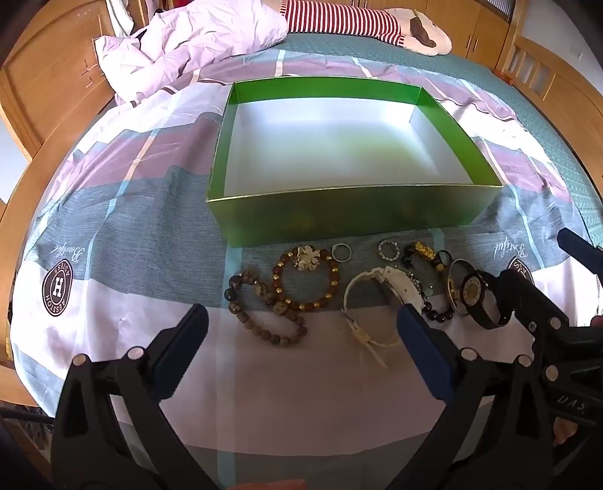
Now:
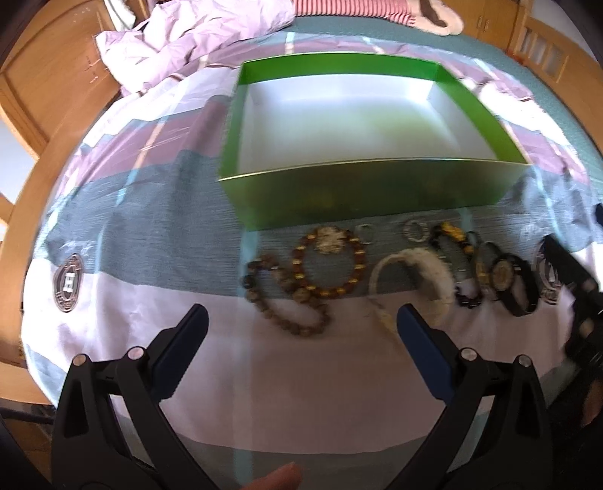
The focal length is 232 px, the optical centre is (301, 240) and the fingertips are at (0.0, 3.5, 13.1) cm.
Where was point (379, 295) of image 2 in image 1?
[352, 310]
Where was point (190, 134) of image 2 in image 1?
[179, 150]
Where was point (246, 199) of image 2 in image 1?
[232, 219]
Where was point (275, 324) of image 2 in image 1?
[256, 334]
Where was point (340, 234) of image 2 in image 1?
[317, 252]
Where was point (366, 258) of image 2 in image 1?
[340, 275]
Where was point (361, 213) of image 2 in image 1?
[338, 233]
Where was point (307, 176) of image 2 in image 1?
[290, 200]
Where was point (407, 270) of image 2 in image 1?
[379, 286]
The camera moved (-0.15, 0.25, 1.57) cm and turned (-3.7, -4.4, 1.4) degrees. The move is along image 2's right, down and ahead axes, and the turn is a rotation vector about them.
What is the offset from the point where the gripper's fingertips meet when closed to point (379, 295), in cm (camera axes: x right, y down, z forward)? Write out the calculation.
Same point in image 1: (352, 310)
Lens distortion: small
Without the rotation = (352, 310) rotated by (3.7, 4.4, -1.4) degrees = (372, 294)
Shift in x = 372 - 379 = -7 px, too small to triangulate
Depth by eye ≈ 16.6 cm
Right of the camera ≈ 5.9 cm
Down from the camera ≈ 4.2 cm
From the fingertips = (right, down, depth) - fingertips = (5.9, 4.2, 16.6) - (0.0, 3.5, 13.1) = (5.9, 0.7, 3.5) cm
If I closed now, would that point be between the fingertips? no
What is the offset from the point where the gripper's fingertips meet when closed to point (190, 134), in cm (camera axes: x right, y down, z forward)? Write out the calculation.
Same point in image 1: (179, 150)
Lens distortion: too large to triangulate
Depth by eye ≈ 24.4 cm
Right of the camera ≈ -13.9 cm
Down from the camera ≈ -13.1 cm
From the fingertips = (right, down, depth) - fingertips = (-13.9, -13.1, 24.4) - (0.0, 3.5, 13.1) = (-13.9, -16.6, 11.3) cm
If I closed now, would that point be between the fingertips? no
